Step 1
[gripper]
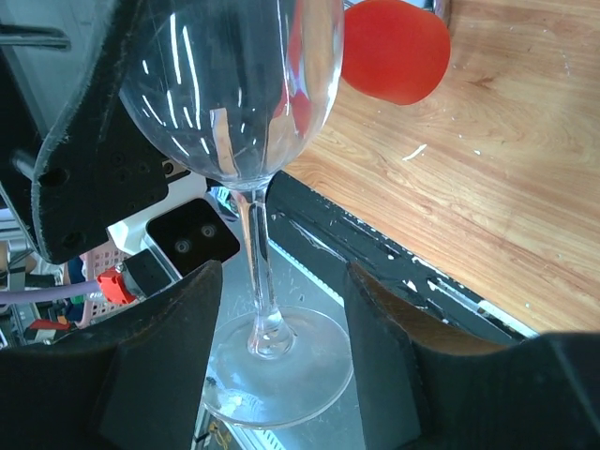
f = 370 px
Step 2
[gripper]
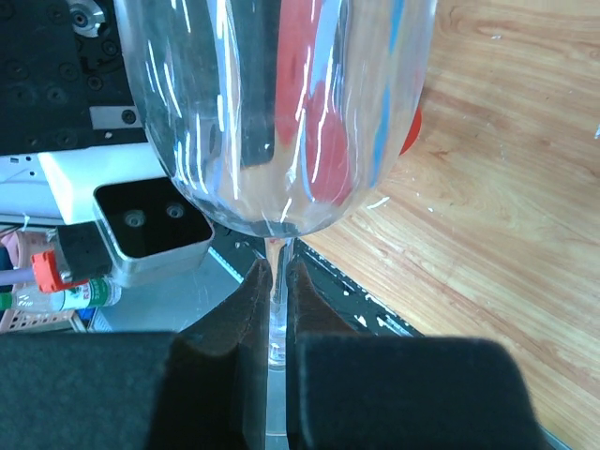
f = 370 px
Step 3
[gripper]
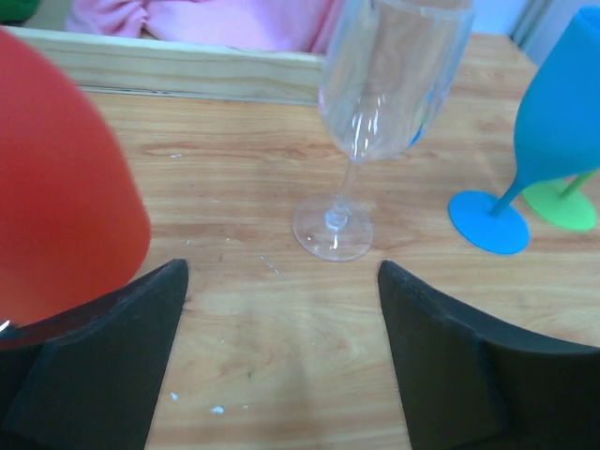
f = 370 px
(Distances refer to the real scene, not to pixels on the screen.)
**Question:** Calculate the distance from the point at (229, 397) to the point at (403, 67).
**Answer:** ~19.8 centimeters

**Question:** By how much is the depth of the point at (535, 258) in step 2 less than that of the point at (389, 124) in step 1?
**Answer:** 6.1 centimeters

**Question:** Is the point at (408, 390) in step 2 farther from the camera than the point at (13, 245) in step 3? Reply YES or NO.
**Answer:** NO

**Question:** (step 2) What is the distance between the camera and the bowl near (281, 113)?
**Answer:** ~8.5 centimeters

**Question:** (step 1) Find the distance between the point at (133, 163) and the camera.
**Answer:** ~15.2 centimeters

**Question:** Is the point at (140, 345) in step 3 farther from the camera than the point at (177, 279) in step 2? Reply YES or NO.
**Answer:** NO

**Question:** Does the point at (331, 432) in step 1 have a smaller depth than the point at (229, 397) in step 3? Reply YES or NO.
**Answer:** NO

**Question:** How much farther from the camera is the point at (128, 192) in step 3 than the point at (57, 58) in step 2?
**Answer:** 3.7 centimeters

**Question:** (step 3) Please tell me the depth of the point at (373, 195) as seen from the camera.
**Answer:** ~33.3 centimeters

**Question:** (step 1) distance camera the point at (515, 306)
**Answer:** ~37.2 centimeters

